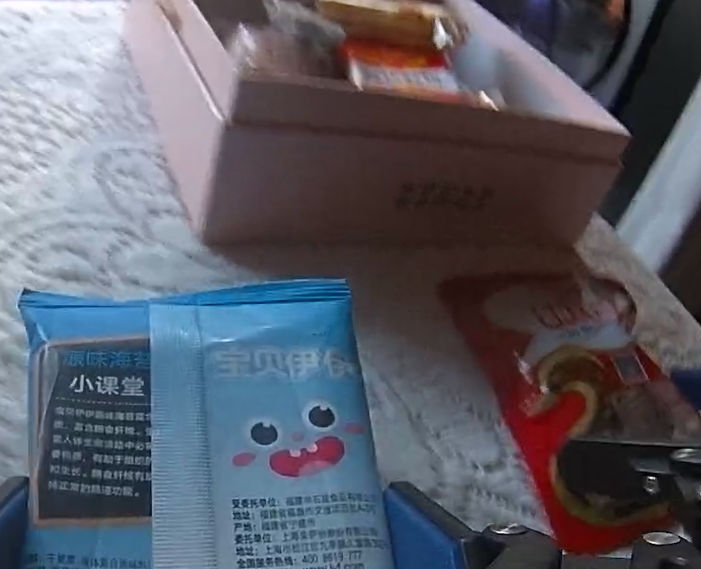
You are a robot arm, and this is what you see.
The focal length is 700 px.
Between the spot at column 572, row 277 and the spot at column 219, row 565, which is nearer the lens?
The spot at column 219, row 565 is closer to the camera.
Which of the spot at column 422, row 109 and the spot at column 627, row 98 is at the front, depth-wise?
Pretty sure it's the spot at column 422, row 109.
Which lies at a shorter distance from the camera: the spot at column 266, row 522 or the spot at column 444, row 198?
Looks like the spot at column 266, row 522.
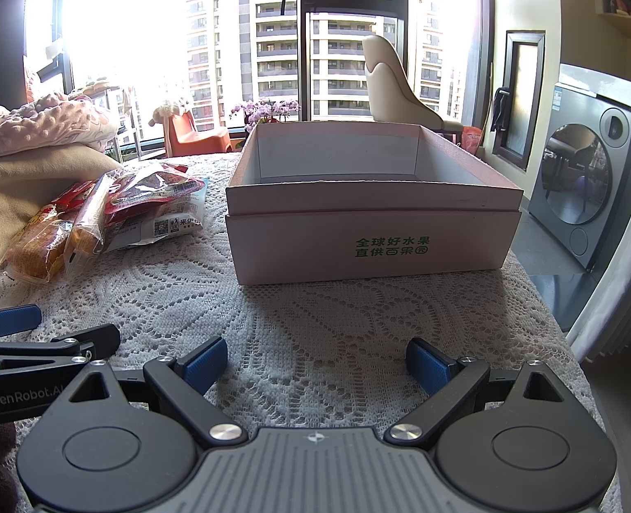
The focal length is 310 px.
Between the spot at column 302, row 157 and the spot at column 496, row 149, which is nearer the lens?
The spot at column 302, row 157 is closer to the camera.
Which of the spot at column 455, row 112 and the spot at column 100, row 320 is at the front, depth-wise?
Pretty sure it's the spot at column 100, row 320.
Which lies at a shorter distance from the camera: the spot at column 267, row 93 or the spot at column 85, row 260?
Looks like the spot at column 85, row 260.
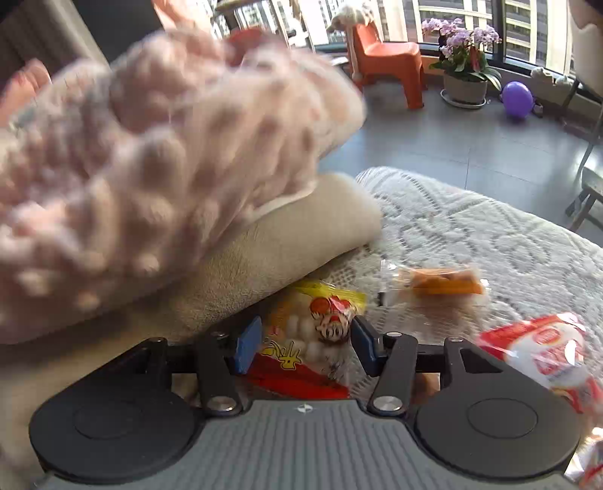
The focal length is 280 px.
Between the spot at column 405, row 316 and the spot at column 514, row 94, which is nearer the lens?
The spot at column 405, row 316 is closer to the camera.
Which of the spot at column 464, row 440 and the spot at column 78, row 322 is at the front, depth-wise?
Pretty sure it's the spot at column 464, row 440.
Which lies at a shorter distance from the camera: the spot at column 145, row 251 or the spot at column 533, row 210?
Looks like the spot at column 145, row 251.
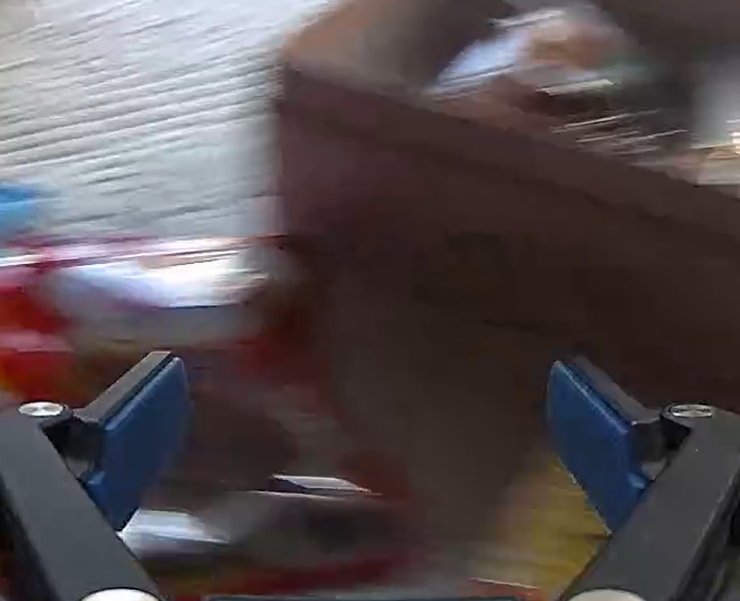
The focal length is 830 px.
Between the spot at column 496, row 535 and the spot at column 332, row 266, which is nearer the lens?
The spot at column 496, row 535 is closer to the camera.
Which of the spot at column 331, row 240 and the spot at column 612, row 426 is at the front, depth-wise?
Pretty sure it's the spot at column 612, row 426.
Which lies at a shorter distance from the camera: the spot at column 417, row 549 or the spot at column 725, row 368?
Looks like the spot at column 417, row 549.
